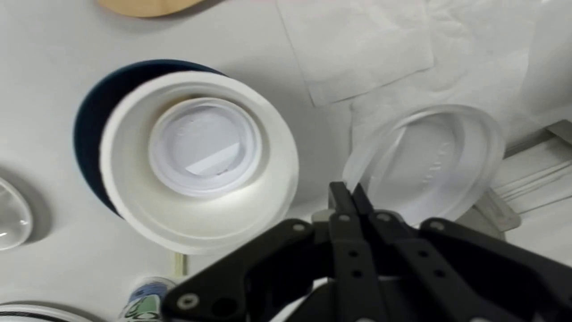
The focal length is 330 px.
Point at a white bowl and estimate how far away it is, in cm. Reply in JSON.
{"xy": [195, 225], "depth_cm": 29.5}
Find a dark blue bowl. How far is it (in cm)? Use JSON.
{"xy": [130, 76], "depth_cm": 24.9}
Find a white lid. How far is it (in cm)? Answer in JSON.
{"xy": [423, 164], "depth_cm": 18.4}
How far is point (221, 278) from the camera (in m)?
0.095
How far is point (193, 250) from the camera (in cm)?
28.1
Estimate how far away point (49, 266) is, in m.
0.420
